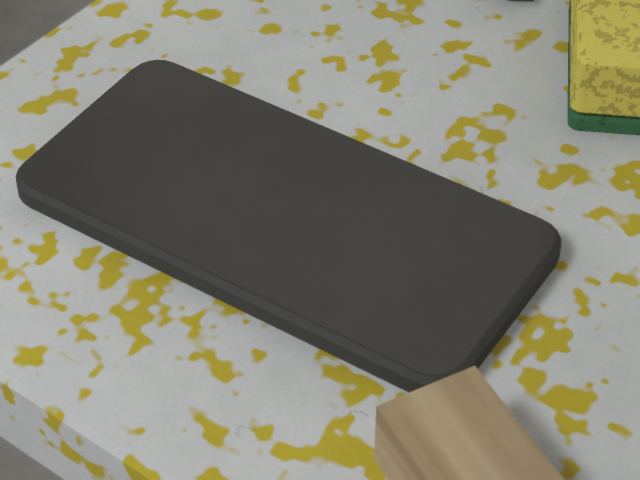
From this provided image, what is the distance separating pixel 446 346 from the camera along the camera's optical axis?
1.328ft

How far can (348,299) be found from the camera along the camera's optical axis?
0.416m

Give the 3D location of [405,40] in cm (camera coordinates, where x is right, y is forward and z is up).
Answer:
(2.7, 50.6, 6.2)

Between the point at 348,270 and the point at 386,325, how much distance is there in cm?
2.1

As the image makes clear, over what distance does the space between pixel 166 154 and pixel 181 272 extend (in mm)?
44

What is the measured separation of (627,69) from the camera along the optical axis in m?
0.457

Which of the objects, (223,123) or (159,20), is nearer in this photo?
(223,123)

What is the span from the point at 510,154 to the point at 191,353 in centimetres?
11.6

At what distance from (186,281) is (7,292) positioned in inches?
1.87

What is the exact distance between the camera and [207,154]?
0.456m

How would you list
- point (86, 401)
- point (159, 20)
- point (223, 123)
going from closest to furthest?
point (86, 401) < point (223, 123) < point (159, 20)

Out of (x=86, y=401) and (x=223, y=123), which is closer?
(x=86, y=401)

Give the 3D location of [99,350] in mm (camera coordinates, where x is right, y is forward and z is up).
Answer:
(-56, 414, -28)

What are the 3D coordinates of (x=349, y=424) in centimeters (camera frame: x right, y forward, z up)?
(0.7, 39.8, -4.5)

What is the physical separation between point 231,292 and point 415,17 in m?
0.137

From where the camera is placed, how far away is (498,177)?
46.1cm

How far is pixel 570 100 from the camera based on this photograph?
0.471 meters

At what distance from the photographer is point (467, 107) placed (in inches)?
19.02

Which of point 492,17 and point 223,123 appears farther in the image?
point 492,17

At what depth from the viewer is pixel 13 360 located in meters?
0.412

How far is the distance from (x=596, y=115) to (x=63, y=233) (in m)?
0.157

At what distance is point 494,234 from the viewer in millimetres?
433

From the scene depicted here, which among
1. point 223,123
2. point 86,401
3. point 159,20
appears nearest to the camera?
point 86,401
